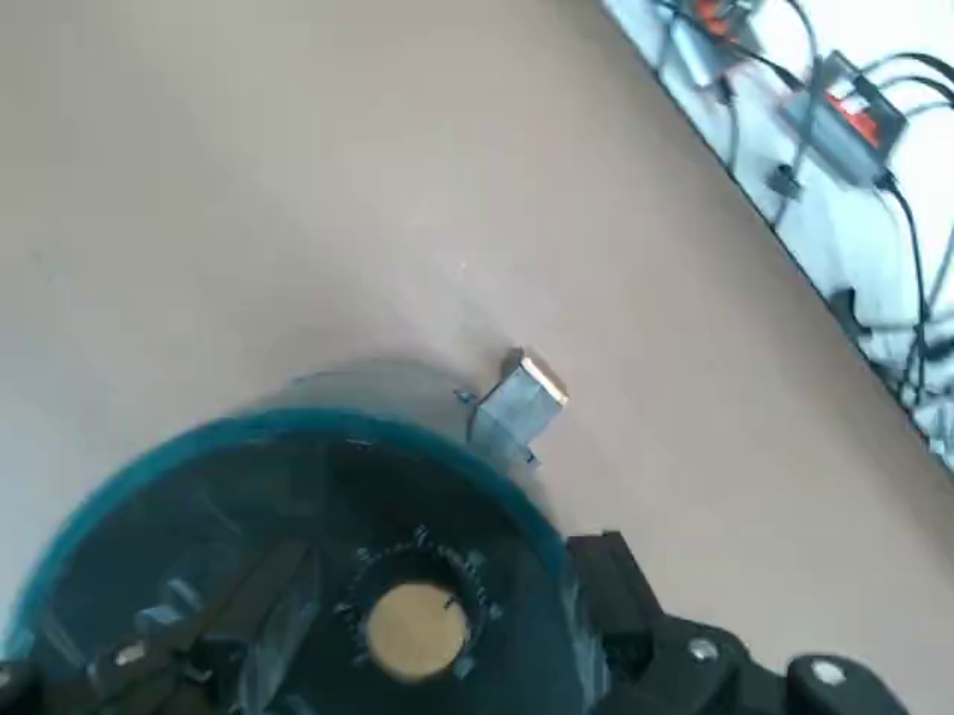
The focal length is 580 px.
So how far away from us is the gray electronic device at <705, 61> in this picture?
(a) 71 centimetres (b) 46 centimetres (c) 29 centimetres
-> (b) 46 centimetres
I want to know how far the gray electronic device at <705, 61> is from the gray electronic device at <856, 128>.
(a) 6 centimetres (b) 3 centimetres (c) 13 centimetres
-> (c) 13 centimetres
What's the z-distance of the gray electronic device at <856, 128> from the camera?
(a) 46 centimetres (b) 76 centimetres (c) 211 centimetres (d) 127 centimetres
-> (a) 46 centimetres
